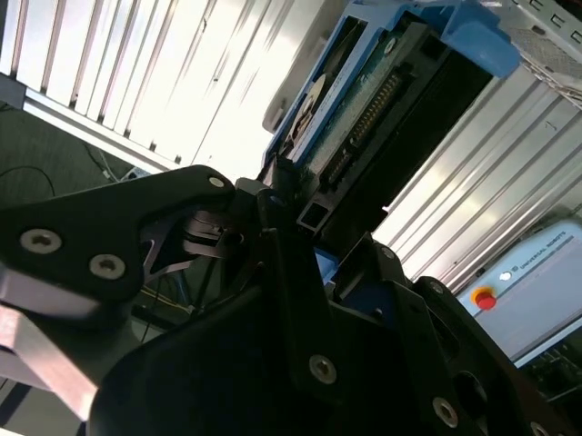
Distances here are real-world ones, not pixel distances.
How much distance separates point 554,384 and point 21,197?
2796mm

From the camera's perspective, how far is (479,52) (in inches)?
3.67

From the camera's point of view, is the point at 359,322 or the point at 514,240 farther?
the point at 514,240

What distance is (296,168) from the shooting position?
15.7 centimetres

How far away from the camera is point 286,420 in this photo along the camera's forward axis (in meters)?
0.06

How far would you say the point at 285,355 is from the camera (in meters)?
0.07

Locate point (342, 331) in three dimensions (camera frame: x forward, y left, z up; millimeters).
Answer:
(86, -13, -28)

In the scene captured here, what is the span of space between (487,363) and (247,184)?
3.60 inches

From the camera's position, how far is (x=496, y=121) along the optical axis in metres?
0.48

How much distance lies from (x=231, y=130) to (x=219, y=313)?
1.507 ft

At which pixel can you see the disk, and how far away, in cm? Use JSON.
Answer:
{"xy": [365, 99], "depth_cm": 11.5}

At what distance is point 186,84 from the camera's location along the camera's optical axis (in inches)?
18.79

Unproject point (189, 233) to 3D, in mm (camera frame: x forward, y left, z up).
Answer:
(109, 30, -6)

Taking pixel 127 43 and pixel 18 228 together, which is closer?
pixel 18 228

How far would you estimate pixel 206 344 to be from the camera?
2.70 inches

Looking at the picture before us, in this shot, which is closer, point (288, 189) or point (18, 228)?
point (18, 228)

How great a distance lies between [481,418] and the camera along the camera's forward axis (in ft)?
0.30

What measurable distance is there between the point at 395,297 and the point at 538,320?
681 mm
